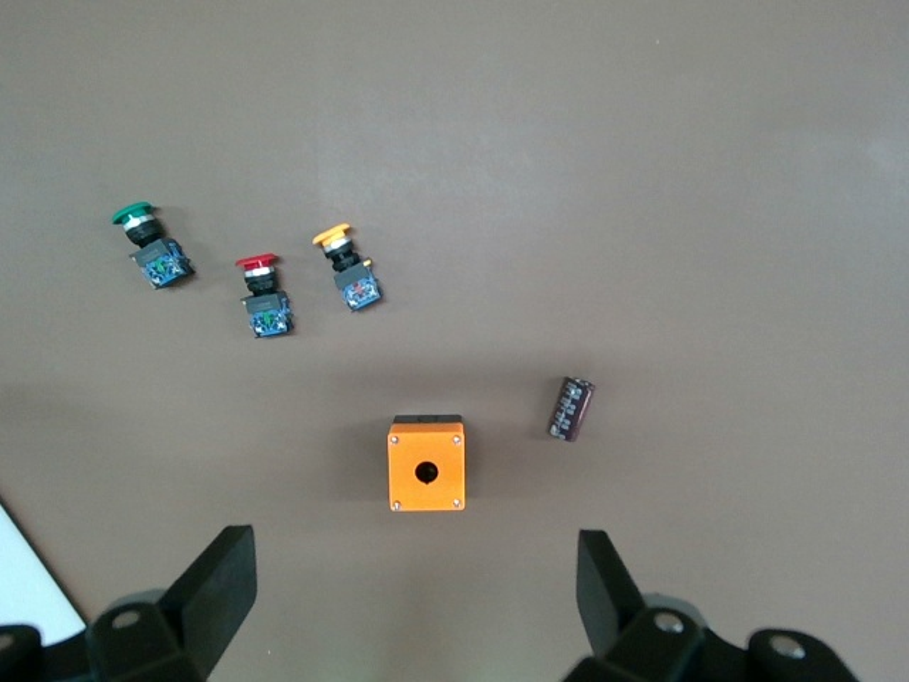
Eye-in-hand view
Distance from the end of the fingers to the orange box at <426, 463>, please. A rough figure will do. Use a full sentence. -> The orange box at <426, 463> lies roughly 373 mm from the fingertips.
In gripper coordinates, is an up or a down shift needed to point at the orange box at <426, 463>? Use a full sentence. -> In the tool frame, the vertical direction toward the orange box at <426, 463> is down.
